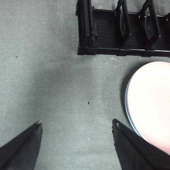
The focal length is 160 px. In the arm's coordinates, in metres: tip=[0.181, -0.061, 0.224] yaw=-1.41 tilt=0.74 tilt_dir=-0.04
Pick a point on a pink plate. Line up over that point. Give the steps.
Pink plate: at (160, 107)
Going straight down, the gripper lands at: (59, 138)
Offset right in the image ≈ 0.224 m
Offset up in the image ≈ 0.067 m
Image right, in the arm's axes = (cos(yaw), sin(yaw)) = (cos(-1.41), sin(-1.41)) = (0.160, -0.987)
Image up, in the arm's axes = (-sin(yaw), cos(yaw)) = (0.987, 0.160)
Move = offset right × image right + offset up × image up = 0.224 × (0.160, -0.987) + 0.067 × (0.987, 0.160) = (0.102, -0.210) m
New position = tip + move = (0.181, -0.061) + (0.102, -0.210) = (0.283, -0.271) m
Distance to move = √(0.102² + (-0.210)²) = 0.233 m
Lined up already (within 0.02 m)? 0.233 ≥ 0.02, so no
